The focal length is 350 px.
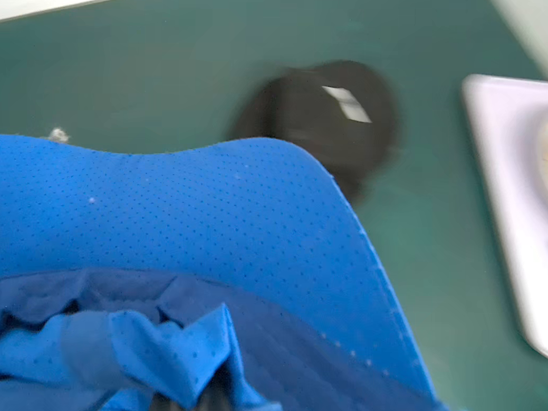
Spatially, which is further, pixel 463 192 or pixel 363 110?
pixel 463 192

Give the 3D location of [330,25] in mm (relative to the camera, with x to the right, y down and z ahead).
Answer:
(82, -263, 571)

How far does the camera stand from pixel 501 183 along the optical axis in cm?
59.3

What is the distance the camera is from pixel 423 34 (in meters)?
0.632

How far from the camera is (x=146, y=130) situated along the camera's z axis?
42.5 centimetres

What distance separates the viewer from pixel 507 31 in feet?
2.296

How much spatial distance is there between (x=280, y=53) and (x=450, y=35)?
305 millimetres

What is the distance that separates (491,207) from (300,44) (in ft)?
1.129

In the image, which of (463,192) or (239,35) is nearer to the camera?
(239,35)

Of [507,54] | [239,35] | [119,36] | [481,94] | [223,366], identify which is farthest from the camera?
[507,54]

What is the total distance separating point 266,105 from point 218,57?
0.358 ft

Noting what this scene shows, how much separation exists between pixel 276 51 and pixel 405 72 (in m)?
0.208

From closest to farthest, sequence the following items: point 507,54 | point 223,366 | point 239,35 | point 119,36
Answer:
point 223,366 → point 119,36 → point 239,35 → point 507,54

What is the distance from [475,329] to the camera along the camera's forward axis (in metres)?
0.527

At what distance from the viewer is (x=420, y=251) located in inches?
20.76

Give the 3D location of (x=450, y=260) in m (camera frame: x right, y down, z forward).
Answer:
(0.221, 0.065, 0.540)

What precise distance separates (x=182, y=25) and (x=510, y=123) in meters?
0.513

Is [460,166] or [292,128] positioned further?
[460,166]

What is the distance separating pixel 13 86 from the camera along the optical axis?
373mm

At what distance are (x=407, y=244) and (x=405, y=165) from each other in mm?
105

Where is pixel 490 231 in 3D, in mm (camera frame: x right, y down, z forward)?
(284, 31, 574)

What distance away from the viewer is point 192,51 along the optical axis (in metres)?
0.474

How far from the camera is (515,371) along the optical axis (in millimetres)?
532
